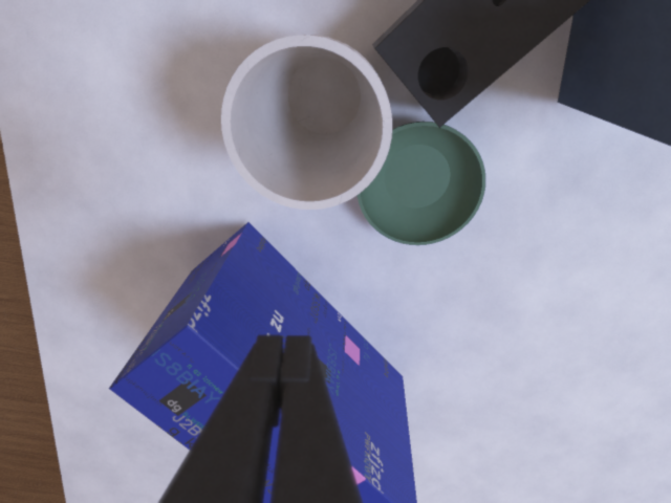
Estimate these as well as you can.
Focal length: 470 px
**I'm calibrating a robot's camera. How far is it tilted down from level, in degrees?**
64

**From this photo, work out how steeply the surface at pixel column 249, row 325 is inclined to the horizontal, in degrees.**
90

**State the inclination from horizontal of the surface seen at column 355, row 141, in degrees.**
83

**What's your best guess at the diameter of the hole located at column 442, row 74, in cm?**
2.7

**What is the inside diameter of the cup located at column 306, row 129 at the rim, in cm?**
7.2

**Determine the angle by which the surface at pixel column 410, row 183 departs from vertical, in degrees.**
90

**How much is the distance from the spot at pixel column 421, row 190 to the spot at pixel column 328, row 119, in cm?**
8.7

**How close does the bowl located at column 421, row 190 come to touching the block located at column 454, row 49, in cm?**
0.4

